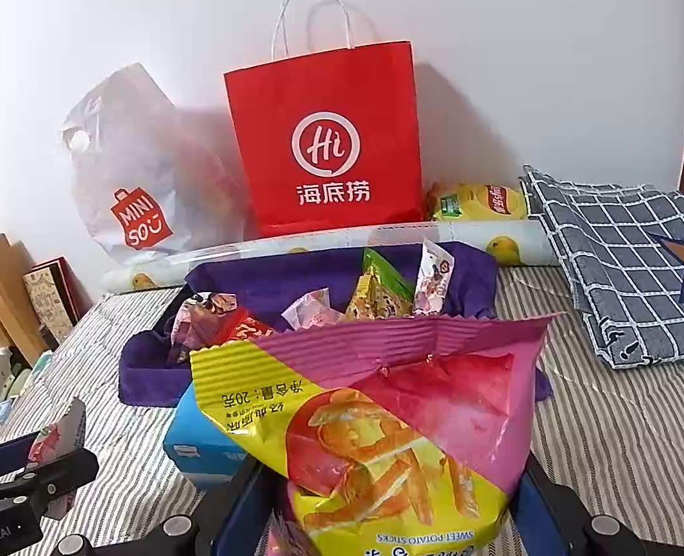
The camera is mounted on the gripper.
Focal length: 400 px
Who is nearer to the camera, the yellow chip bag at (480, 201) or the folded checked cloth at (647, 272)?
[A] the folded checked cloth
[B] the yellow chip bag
A

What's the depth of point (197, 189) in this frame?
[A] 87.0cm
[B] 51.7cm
B

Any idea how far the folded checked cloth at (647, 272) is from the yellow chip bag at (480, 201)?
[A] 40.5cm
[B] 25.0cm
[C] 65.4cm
B

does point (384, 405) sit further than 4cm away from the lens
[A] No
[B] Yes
B

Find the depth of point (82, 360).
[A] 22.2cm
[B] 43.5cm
B

